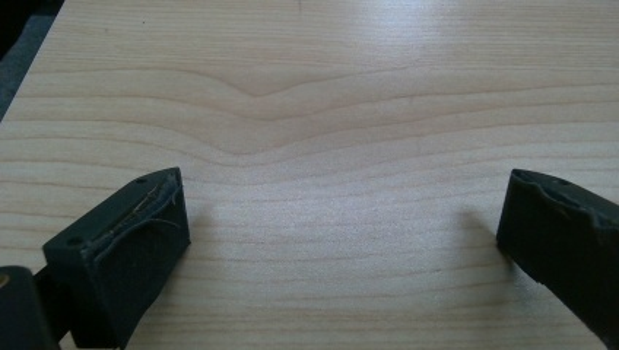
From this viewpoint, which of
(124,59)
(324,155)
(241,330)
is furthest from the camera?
(124,59)

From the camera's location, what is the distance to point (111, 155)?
11.1 centimetres

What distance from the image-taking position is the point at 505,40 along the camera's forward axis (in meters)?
0.131

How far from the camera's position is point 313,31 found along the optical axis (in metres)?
0.134

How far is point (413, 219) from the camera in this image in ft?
0.326

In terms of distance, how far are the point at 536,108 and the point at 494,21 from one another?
0.046 metres

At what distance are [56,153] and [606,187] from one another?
0.188 meters

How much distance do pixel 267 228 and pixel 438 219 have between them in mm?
54

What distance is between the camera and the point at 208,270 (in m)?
0.094

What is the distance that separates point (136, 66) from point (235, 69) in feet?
0.134

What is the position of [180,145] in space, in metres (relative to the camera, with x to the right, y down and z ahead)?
(-0.046, -0.011, 0.112)

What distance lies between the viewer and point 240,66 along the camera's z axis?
0.127 m

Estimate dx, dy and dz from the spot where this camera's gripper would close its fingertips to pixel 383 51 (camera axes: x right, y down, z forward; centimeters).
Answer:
(2.0, -5.8, 1.5)

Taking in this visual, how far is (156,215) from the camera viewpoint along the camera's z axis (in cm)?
7.0

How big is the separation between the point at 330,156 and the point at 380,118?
2.4 cm

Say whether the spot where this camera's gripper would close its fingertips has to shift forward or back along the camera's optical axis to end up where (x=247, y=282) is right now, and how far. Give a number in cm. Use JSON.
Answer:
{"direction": "back", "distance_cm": 2.1}

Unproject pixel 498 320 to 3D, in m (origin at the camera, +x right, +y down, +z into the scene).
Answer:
(0.052, 0.040, 0.087)

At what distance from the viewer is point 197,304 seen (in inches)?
3.56

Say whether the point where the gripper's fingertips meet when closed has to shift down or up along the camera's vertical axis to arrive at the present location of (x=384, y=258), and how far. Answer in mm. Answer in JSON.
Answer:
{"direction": "down", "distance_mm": 18}

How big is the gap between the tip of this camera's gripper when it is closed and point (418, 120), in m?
0.040

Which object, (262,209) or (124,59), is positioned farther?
(124,59)

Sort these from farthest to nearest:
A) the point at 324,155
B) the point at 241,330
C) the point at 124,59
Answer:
the point at 124,59, the point at 324,155, the point at 241,330

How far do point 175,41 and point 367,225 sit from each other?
0.109 meters

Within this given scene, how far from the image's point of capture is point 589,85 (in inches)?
4.74

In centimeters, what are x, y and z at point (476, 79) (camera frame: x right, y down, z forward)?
(6.5, -3.7, 12.2)

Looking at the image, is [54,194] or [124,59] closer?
[54,194]

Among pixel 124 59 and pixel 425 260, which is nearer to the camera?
pixel 425 260
